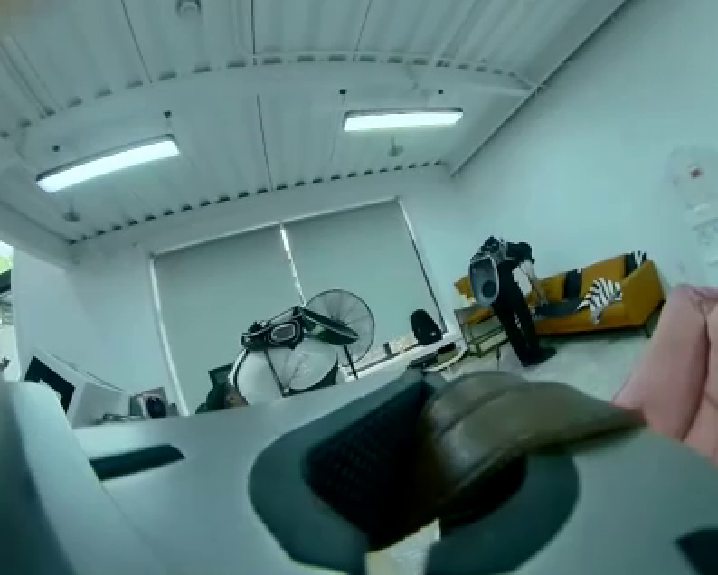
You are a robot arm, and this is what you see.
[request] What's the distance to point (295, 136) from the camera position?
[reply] 239.8 centimeters.
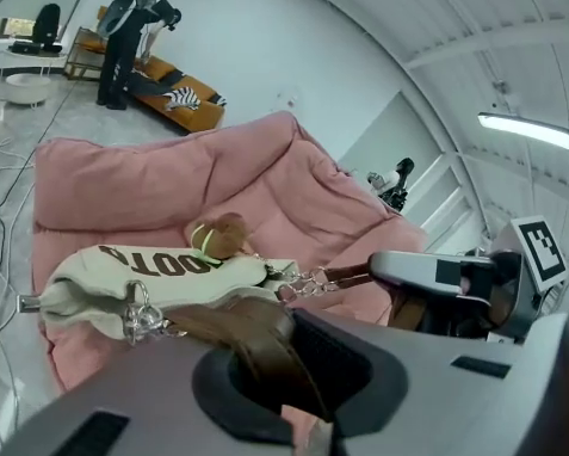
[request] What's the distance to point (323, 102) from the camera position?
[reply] 211.7 centimeters.
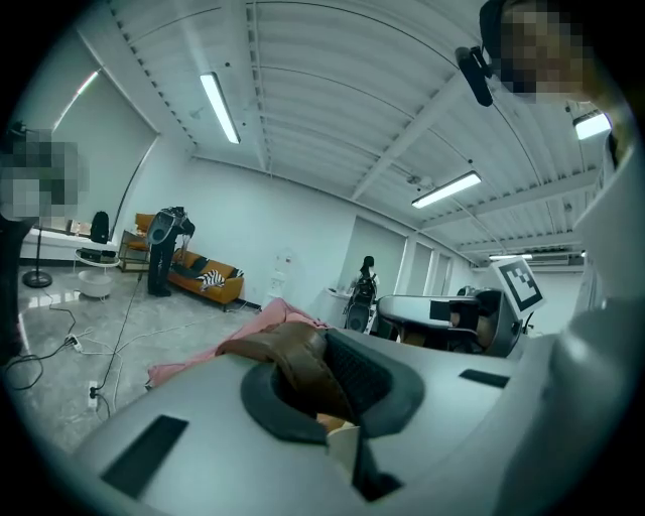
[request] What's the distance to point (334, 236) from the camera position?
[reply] 302.5 centimeters.
